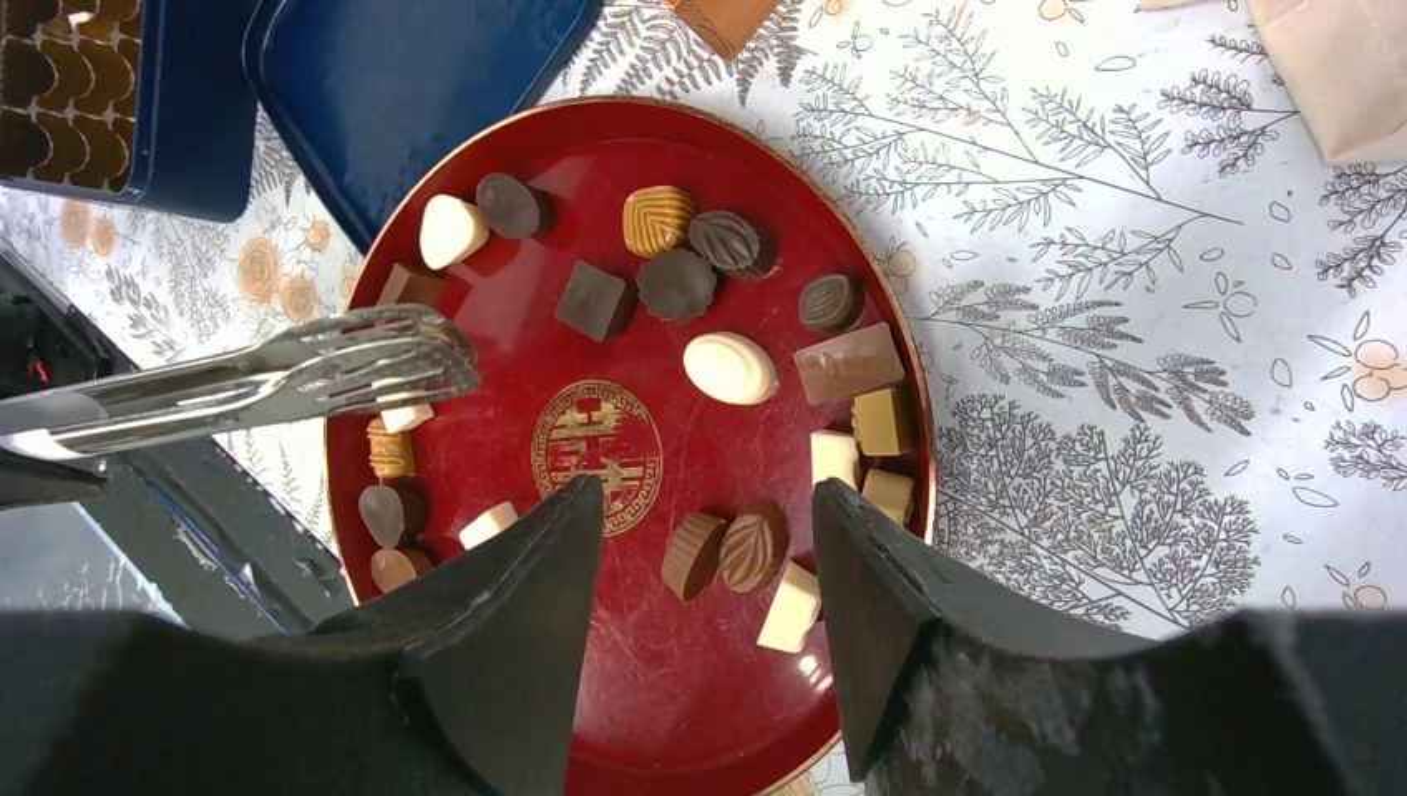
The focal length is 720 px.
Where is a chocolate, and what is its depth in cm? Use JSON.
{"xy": [676, 281], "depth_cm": 28.1}
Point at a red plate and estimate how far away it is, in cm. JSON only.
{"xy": [705, 712], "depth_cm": 30.2}
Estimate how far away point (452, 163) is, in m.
0.32
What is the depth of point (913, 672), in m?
0.08
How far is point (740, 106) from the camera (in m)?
0.29
